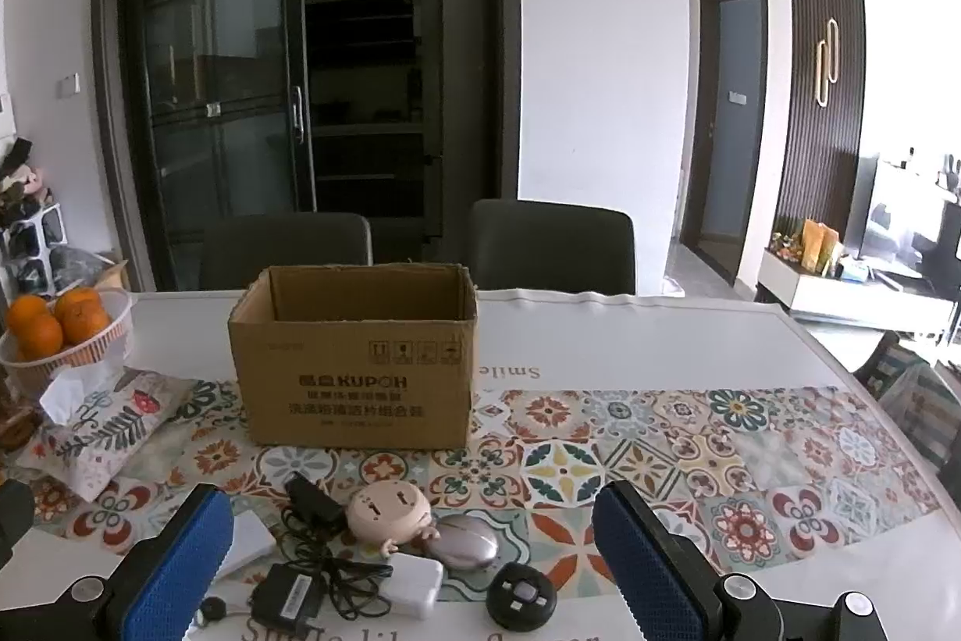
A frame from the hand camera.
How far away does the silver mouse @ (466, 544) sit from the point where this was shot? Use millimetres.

364

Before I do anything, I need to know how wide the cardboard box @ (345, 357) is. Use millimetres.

226

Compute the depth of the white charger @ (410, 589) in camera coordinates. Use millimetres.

327

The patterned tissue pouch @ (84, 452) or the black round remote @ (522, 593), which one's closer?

black round remote

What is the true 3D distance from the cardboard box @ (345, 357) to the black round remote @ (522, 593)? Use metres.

0.252

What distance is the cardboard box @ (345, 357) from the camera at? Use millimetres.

433

